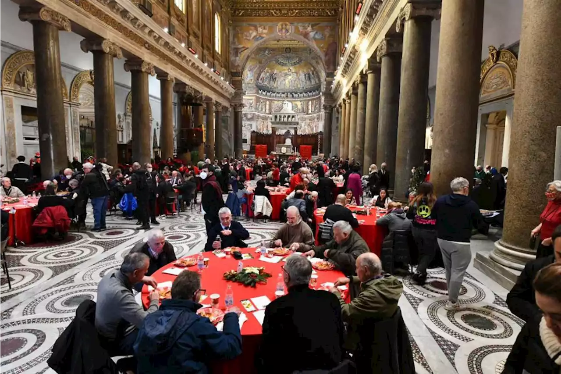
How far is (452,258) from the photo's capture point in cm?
382

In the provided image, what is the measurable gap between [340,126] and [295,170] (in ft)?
37.0

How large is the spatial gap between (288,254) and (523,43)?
3.85m

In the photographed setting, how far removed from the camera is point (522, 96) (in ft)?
13.1

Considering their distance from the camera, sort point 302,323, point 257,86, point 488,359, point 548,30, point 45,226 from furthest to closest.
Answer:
1. point 257,86
2. point 45,226
3. point 548,30
4. point 488,359
5. point 302,323

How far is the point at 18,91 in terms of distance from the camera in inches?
464

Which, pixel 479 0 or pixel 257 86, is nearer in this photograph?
pixel 479 0

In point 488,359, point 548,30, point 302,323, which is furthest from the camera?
point 548,30

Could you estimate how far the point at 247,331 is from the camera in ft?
7.22

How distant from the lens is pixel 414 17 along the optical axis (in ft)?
23.8

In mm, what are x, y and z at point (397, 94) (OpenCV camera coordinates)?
(3635, -2878, 10148)

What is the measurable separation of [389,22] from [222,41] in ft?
61.5

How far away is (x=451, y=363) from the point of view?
2881 millimetres

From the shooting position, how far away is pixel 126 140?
19250 mm

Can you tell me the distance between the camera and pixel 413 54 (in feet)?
24.0

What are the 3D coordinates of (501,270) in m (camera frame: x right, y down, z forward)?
(2.91, 1.10, 4.30)

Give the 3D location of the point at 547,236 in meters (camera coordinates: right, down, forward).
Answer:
(2.87, 0.53, 3.50)

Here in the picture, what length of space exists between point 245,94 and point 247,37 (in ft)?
31.7

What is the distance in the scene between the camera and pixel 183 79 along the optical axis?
55.9ft

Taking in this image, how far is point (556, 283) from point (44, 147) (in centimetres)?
997

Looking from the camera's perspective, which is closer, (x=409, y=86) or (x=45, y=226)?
(x=45, y=226)

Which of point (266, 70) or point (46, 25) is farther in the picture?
point (266, 70)

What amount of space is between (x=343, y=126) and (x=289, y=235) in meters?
19.2
